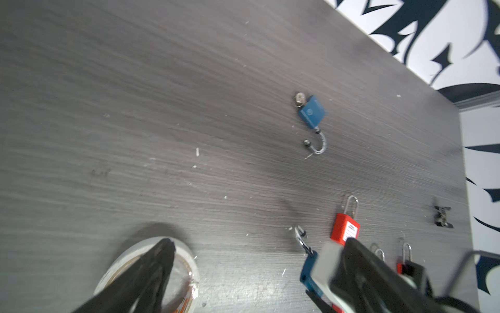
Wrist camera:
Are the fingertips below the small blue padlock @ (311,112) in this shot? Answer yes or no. Yes.
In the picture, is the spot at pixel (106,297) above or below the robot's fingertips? The spot at pixel (106,297) appears below the robot's fingertips in the picture.
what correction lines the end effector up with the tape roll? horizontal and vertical Move 8.2 cm left and 11.9 cm down.
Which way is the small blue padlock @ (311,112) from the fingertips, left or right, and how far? My estimate is 9.9 cm right.
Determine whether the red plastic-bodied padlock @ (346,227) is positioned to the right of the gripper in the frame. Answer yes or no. Yes
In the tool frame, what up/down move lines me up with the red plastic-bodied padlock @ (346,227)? You'd move 15.6 cm down.
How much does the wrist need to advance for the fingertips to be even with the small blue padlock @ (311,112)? 23.4 cm forward.
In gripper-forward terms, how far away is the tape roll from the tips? 6.4 cm along the approach axis.
